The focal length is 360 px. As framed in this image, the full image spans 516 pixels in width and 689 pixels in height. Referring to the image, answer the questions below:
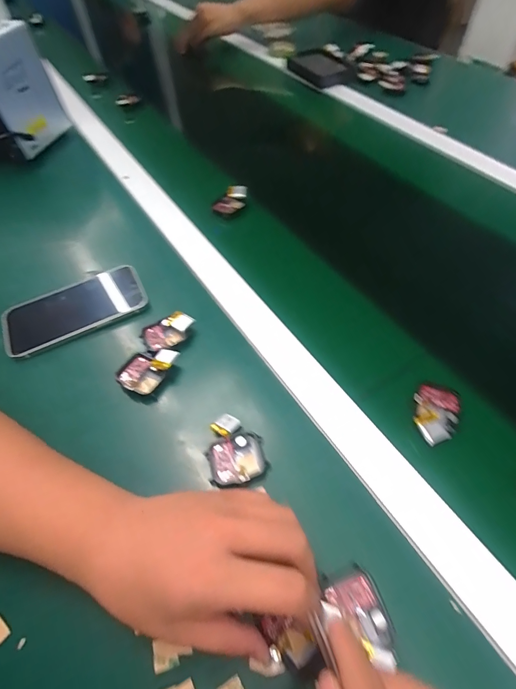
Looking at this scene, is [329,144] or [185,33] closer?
[185,33]

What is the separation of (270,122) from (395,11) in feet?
1.31

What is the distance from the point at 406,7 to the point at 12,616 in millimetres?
1356

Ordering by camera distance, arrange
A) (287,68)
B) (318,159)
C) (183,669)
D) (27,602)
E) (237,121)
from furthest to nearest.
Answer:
(318,159) → (237,121) → (287,68) → (27,602) → (183,669)

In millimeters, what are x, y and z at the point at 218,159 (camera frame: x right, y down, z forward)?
(-140, -660, 1290)

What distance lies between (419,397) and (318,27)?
97.3cm

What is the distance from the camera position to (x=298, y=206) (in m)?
1.45

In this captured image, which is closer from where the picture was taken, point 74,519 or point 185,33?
point 74,519

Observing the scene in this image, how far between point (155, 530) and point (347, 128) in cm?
120.6

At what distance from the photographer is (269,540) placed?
0.21 m

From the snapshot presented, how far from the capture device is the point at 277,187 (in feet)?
4.62

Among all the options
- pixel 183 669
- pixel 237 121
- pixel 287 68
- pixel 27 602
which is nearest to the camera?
pixel 183 669

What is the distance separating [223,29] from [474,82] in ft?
1.78

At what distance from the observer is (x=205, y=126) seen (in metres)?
1.14

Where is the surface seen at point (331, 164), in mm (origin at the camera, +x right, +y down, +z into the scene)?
(261, -636, 1281)

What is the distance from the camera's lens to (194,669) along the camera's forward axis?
8.94 inches

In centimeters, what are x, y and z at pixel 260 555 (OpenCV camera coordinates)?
(0.1, 11.9, 20.4)

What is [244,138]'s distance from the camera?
120.2 cm

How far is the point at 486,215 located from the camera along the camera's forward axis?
0.97 metres

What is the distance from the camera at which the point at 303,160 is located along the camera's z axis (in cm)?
131.8

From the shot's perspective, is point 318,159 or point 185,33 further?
point 318,159

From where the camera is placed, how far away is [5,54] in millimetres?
486

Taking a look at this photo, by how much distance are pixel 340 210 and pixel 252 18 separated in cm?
69.8
